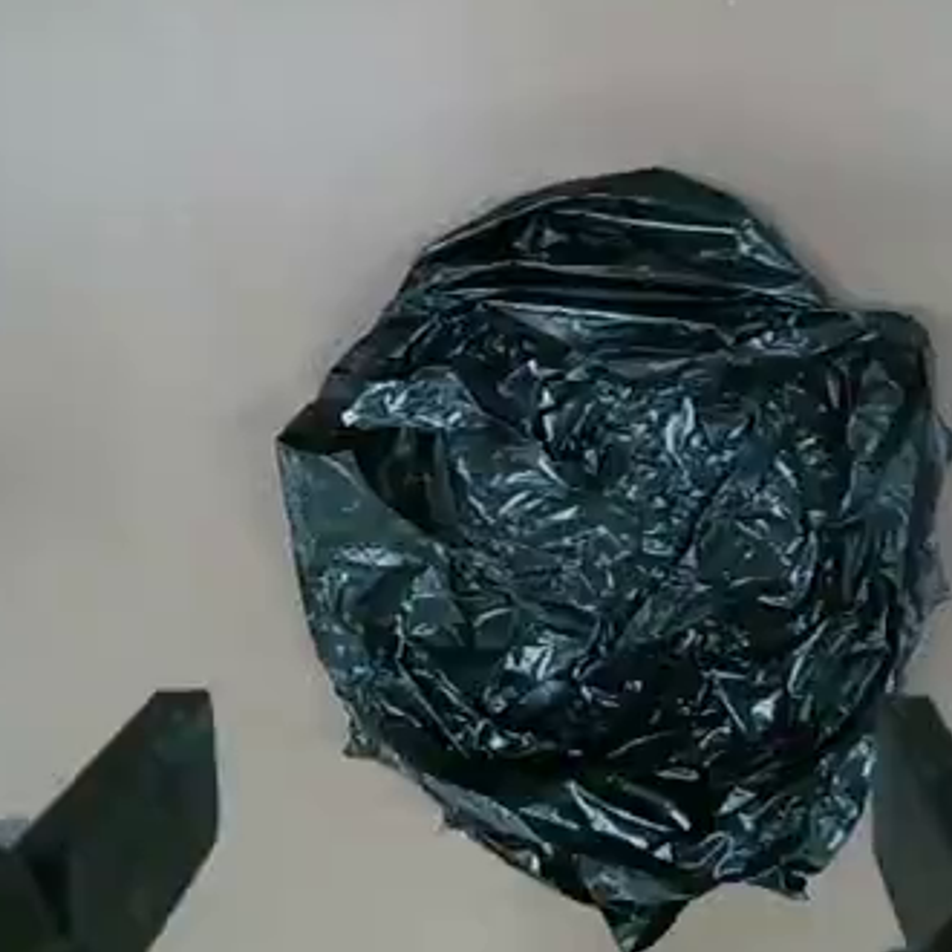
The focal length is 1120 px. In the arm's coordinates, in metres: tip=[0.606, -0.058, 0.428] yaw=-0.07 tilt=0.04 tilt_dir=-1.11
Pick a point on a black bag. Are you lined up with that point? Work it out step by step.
Black bag: at (615, 480)
Going straight down, the gripper lands at: (591, 327)
Error right in the picture: about 0.012 m
Error up in the picture: about -0.082 m
Picture right, in the arm's axes = (cos(yaw), sin(yaw)) = (cos(-0.07), sin(-0.07)) = (0.998, -0.070)
Picture up, in the arm's axes = (-sin(yaw), cos(yaw)) = (0.070, 0.998)
Move = error right * picture right + error up * picture up = 0.012 * (0.998, -0.070) + (-0.082) * (0.070, 0.998) = (0.006, -0.083) m
Goal = tip + move = (0.606, -0.058) + (0.006, -0.083) = (0.612, -0.141) m
Distance to move = sqrt(0.006^2 + (-0.083)^2) = 0.083 m
Lined up (within 0.02 m)? 0.083 >= 0.02, so no
